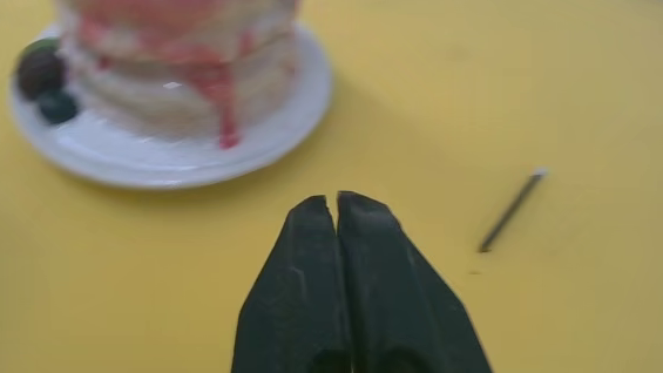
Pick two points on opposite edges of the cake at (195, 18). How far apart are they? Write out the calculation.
Physical size ≈ 8.0 cm
Opposite edges: (59, 40), (300, 2)
Size in the image = sqrt((300 - 59)^2 + (40 - 2)^2) = 244 px
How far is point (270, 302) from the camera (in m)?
0.06
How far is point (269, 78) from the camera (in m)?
0.16
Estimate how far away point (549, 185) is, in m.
0.18
